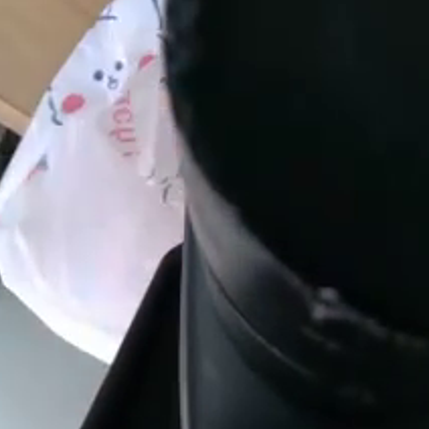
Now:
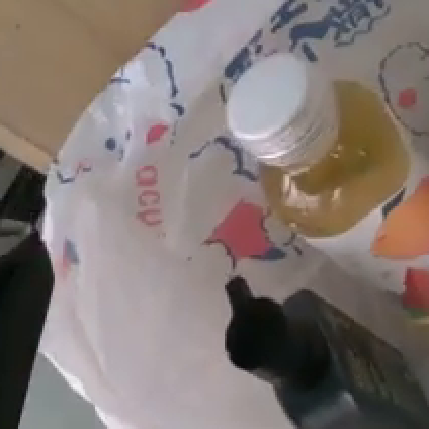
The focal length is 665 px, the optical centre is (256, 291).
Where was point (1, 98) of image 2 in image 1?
out of view
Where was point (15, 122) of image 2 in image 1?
out of view
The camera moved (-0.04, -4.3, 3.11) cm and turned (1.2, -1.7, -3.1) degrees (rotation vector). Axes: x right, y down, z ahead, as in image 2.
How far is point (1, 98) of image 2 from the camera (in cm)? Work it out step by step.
Same point in image 1: out of view, so can't triangulate
Depth by eye ≈ 59.6 cm
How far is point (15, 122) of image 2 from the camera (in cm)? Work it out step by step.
Same point in image 1: out of view, so can't triangulate
Depth by eye ≈ 61.4 cm
